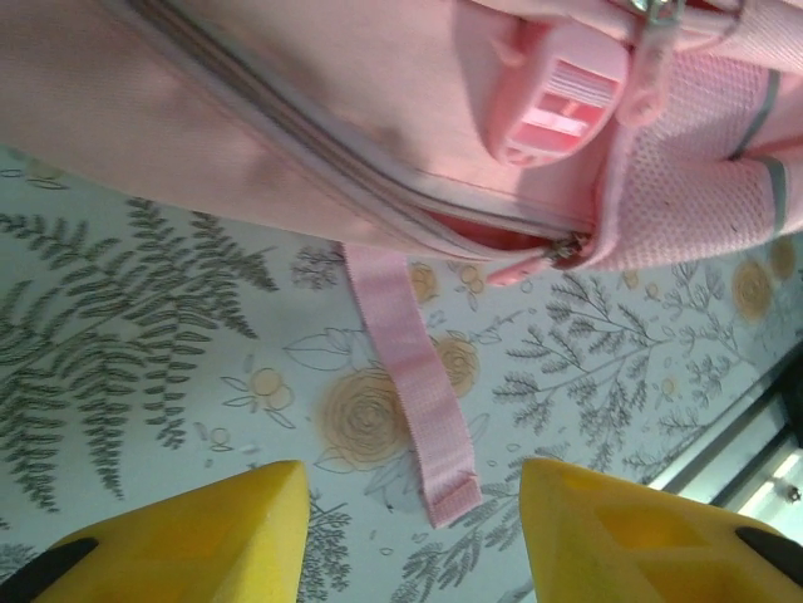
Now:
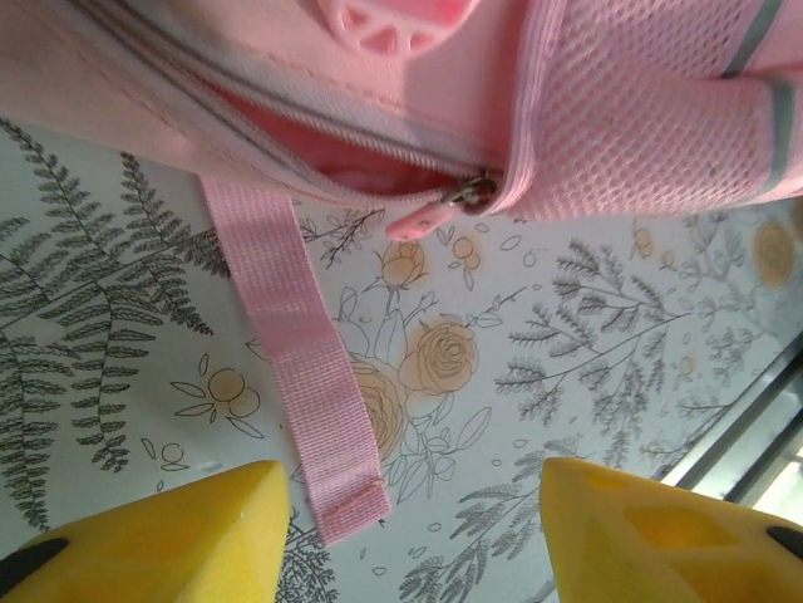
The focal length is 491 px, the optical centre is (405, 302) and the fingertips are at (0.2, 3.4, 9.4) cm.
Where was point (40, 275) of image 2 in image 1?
[125, 284]
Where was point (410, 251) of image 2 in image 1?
[423, 276]
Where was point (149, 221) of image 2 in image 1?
[212, 244]
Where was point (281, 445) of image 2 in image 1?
[309, 435]
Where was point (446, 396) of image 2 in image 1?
[449, 402]
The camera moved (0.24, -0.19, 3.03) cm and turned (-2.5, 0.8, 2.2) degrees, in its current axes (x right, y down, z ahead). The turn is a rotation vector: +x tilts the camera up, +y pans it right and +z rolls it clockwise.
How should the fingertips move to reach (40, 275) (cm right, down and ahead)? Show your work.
Match in image 1: (125, 284)
Lens distortion: small
Without the rotation = (125, 284) rotated by (2.5, -0.8, -2.2) degrees = (114, 273)
Shift in x = 114 - 40 = 74 px
Pixels from centre = 114 - 405 = -291 px
Depth = (focal length · move right - pixels from centre · move ahead) / shift = (491 · 0.24 - (-291) · 3.03) / 74 = (117.84 - (-881.73)) / 74 = 999.57 / 74 = 13.5 cm
Right of the camera ≈ -10.2 cm
Down from the camera ≈ -0.7 cm
From the fingertips = (right, down, depth) - fingertips = (-10.2, -0.7, 13.5) - (0.2, 3.4, 9.4) = (-10.4, -4.1, 4.1) cm
Would the fingertips close on that exact spot? no
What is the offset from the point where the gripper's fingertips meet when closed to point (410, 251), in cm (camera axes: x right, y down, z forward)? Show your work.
Match in image 1: (423, 276)
Lens distortion: small
Without the rotation = (423, 276) rotated by (2.5, -0.8, -2.2) degrees = (415, 254)
Shift in x = 415 - 410 = 5 px, too small to triangulate
Depth by eye ≈ 17.9 cm
Right of the camera = (x - centre x) · depth / focal length = (410 - 405) · 17.9 / 491 = 0.2 cm
Down from the camera = (y - centre y) · depth / focal length = (251 - 302) · 17.9 / 491 = -1.9 cm
From the fingertips = (right, down, depth) - fingertips = (0.2, -1.9, 17.9) - (0.2, 3.4, 9.4) = (0.0, -5.3, 8.5) cm
Would the fingertips close on that exact spot? no
